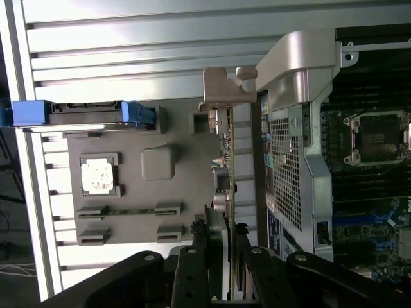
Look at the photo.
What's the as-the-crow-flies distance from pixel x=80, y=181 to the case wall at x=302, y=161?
304 mm
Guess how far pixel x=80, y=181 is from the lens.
366 mm
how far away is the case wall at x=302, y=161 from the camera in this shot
226 mm
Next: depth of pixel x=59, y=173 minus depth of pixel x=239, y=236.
236 mm
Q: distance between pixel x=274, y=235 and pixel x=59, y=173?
330 mm
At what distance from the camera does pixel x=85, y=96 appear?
366 mm
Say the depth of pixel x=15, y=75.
361 mm
